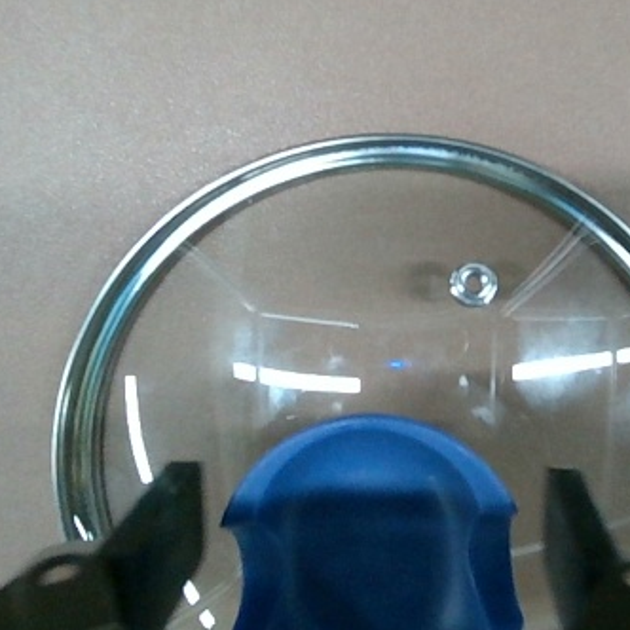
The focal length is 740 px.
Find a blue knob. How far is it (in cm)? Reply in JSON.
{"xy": [369, 522], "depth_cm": 13.4}
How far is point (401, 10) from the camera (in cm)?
18.6
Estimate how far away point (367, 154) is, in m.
0.188
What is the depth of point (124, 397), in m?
0.193
